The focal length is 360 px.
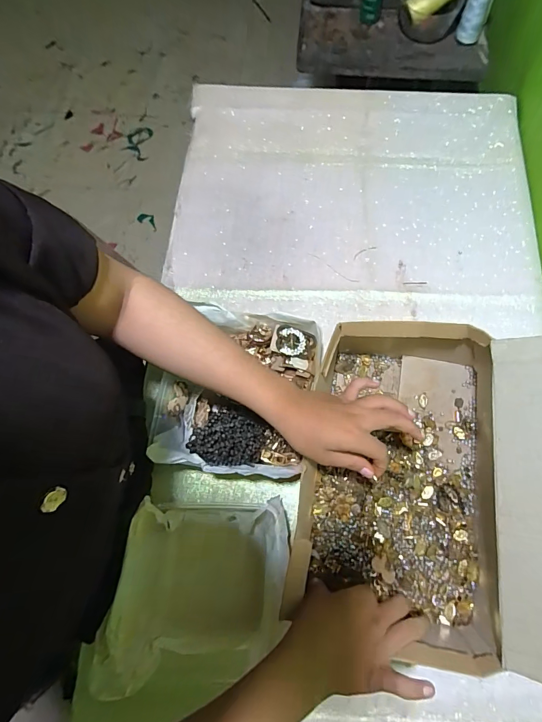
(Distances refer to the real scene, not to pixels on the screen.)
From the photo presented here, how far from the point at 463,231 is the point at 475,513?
0.426m

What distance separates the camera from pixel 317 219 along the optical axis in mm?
602

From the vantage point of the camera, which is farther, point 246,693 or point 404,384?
point 404,384

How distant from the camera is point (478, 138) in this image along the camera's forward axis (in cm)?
58.8

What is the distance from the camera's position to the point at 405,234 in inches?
22.31

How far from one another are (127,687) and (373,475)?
314 mm

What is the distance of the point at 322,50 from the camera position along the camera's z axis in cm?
69.9

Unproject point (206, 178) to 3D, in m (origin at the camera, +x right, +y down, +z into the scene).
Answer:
(-0.105, -0.323, 0.657)

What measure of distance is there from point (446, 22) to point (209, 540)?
0.973 m

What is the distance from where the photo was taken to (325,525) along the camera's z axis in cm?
43.8

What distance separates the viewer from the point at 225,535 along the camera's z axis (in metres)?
0.476

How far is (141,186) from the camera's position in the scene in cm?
159.3

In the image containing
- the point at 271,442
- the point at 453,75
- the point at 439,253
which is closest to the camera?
the point at 271,442

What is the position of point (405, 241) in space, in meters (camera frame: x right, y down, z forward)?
(0.223, -0.196, 0.565)

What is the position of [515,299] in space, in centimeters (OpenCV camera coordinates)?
(37.6, -9.5, 50.7)

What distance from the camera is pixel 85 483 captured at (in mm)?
319

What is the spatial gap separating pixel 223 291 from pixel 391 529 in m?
0.406

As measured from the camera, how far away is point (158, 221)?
152.9cm

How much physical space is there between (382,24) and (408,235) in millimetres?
507

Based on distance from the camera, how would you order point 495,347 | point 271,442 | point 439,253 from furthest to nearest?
point 439,253, point 271,442, point 495,347

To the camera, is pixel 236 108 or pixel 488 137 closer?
pixel 488 137

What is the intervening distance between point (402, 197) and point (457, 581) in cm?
56.1

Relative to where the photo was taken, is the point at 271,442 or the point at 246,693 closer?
the point at 246,693
